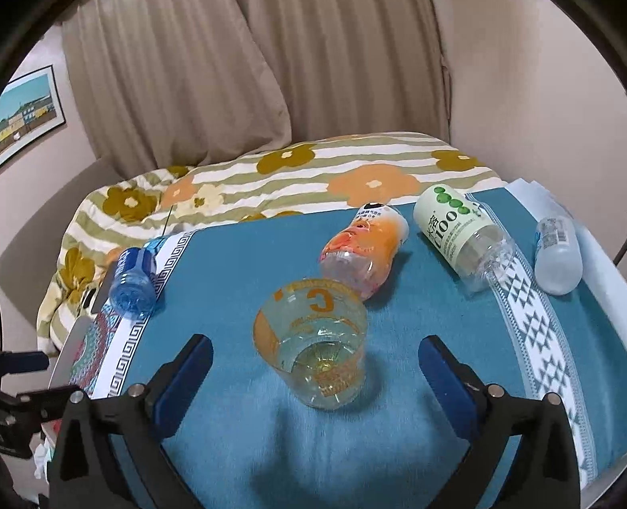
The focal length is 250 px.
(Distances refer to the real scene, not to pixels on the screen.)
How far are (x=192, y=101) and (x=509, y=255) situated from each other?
1.492 metres

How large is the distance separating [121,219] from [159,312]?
3.191 feet

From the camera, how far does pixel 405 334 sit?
0.183 metres

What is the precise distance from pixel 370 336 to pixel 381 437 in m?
0.084

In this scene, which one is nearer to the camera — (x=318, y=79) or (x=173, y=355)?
(x=173, y=355)

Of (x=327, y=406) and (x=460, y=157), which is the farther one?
(x=460, y=157)

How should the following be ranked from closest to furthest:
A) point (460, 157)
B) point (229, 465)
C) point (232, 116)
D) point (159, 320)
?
point (229, 465)
point (159, 320)
point (460, 157)
point (232, 116)

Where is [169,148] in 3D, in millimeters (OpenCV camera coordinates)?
(-890, -676, 1235)

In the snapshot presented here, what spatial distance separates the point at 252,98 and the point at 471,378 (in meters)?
1.354

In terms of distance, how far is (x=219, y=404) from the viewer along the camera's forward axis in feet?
0.540

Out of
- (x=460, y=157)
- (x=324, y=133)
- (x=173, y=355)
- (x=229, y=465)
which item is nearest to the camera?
(x=229, y=465)

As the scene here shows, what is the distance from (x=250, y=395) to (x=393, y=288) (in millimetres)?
158

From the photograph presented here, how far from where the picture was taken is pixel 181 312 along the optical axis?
0.250m

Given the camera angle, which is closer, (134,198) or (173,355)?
(173,355)

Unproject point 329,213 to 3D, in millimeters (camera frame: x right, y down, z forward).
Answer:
(22, -57, 337)

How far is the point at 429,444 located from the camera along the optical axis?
4.47 inches

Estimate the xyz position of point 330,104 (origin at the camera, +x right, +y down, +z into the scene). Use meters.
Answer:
(0.090, -0.808, 1.145)

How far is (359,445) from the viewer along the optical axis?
0.126 metres

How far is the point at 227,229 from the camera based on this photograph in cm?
35.8

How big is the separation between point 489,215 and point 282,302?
0.992 ft

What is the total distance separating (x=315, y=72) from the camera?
1.023 m

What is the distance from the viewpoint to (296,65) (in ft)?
3.258

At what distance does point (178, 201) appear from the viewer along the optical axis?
99.0cm
